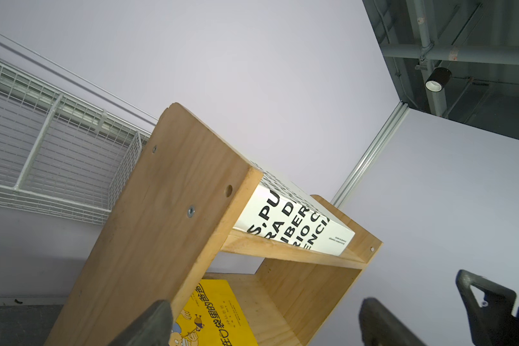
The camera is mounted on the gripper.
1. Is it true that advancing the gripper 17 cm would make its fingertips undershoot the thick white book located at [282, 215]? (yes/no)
no
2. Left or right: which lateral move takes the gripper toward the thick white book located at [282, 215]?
right
